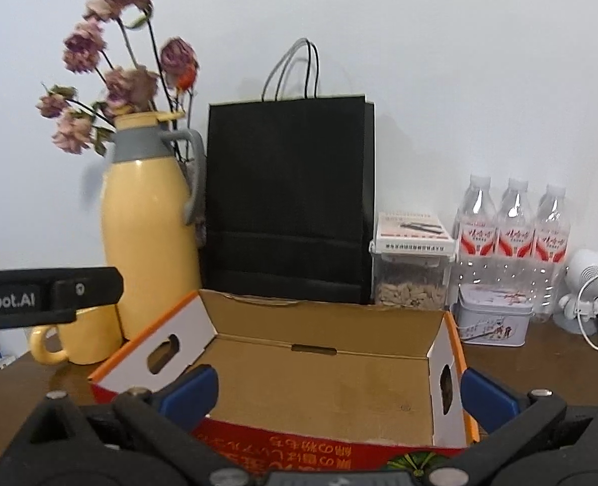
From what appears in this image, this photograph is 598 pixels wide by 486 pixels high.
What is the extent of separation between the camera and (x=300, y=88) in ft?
1.978

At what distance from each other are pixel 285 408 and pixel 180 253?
252 mm

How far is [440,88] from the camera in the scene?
530mm

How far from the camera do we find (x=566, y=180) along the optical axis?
491 mm

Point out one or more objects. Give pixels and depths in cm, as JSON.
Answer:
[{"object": "black paper bag", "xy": [289, 198], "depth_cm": 53.8}, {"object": "yellow mug", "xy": [75, 337], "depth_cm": 42.3}, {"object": "empty cardboard box", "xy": [330, 370], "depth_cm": 43.0}, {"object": "small tin", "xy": [491, 319], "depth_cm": 45.5}, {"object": "yellow thermos", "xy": [149, 229], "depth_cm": 46.1}]

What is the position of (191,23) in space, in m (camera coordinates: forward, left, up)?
(0.630, 0.222, 0.436)

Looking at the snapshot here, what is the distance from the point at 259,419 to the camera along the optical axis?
34.8 centimetres

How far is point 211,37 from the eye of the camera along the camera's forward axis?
24.64 inches

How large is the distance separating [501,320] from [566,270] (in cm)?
17.6

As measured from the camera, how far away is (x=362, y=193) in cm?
49.4

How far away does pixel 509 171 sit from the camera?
1.720ft

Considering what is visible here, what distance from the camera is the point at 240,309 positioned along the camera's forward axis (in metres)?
0.486

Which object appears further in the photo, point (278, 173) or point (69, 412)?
point (278, 173)

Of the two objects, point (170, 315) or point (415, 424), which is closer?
point (415, 424)

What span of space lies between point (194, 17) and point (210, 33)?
62mm

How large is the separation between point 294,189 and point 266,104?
13.5cm

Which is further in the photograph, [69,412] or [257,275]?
[257,275]

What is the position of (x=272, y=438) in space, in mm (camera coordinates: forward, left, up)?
(239, 22, -137)
